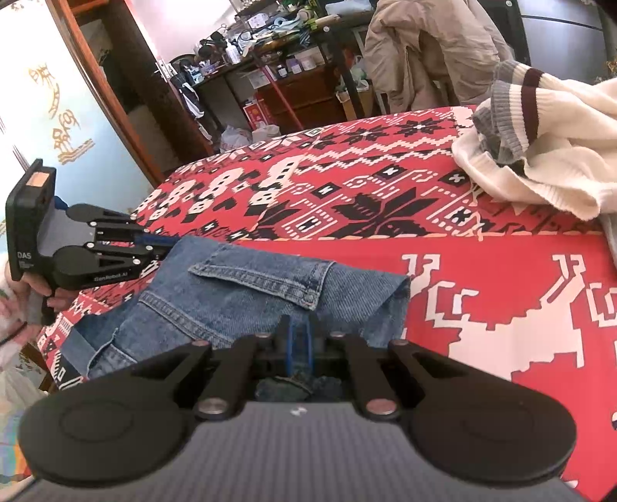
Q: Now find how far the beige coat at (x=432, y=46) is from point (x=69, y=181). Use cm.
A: Estimated: 185 centimetres.
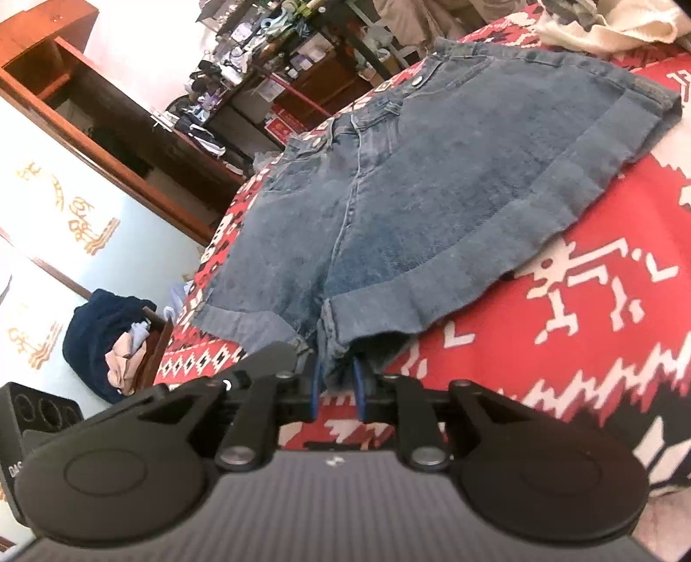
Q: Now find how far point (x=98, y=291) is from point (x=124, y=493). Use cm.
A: Estimated: 148 centimetres.
